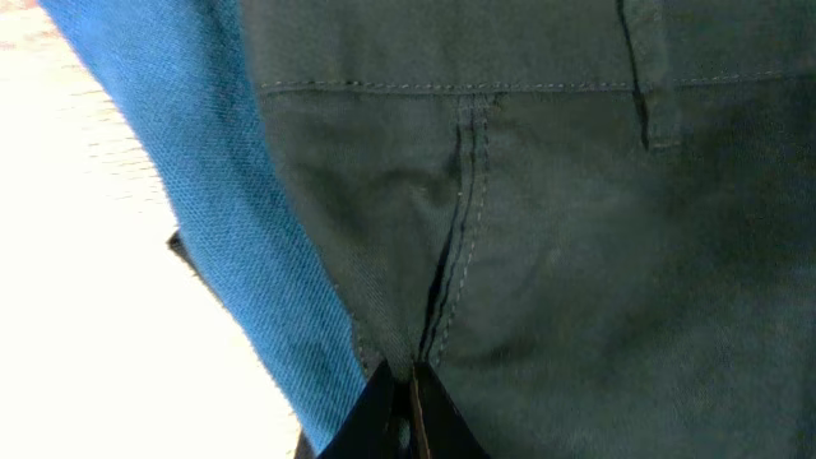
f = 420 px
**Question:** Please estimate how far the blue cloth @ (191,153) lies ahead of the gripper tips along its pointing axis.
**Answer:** around 2.4 centimetres

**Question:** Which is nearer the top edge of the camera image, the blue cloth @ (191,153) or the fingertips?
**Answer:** the blue cloth @ (191,153)

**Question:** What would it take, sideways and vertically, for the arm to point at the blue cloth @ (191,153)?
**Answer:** left 5.0 centimetres, up 4.7 centimetres

